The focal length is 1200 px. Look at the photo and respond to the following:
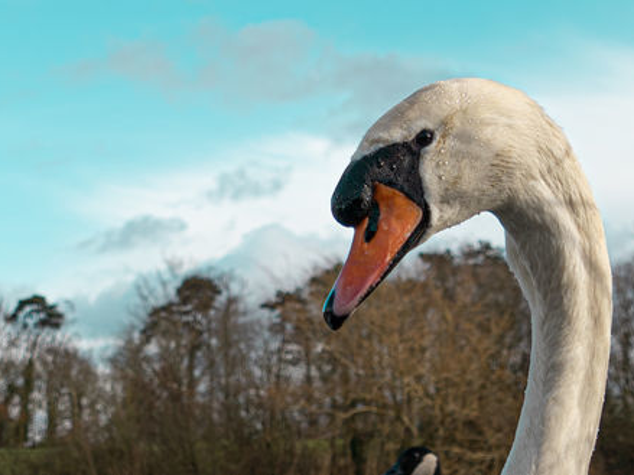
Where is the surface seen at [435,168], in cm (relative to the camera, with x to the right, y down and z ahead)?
(22, -13, 230)

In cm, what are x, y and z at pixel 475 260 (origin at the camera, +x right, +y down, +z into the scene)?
(458, 67, 3575)

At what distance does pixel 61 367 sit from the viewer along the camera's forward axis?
845 inches

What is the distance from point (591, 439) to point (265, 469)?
61.7ft

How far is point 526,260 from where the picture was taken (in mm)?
2417

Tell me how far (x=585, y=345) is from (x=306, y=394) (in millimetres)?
20608

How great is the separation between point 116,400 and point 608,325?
18.3m

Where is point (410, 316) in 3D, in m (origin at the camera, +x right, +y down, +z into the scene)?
(1.78, 1.53, 23.43)

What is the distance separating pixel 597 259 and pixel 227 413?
1887 cm

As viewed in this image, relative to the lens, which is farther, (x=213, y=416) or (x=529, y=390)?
(x=213, y=416)

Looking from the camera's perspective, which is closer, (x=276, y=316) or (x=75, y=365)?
(x=75, y=365)

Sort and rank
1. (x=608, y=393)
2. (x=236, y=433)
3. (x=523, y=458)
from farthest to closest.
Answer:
(x=608, y=393), (x=236, y=433), (x=523, y=458)

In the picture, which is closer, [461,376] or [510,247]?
[510,247]

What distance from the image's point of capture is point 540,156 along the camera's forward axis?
91.7 inches

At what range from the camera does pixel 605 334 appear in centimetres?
234

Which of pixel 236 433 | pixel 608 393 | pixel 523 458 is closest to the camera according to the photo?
pixel 523 458

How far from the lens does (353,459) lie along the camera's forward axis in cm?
2277

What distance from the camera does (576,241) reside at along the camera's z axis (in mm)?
2352

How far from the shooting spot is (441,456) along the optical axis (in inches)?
874

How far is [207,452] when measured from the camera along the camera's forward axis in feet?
66.2

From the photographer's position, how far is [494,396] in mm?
22975

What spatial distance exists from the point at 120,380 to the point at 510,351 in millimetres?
11444

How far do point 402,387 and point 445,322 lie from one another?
1.65 meters
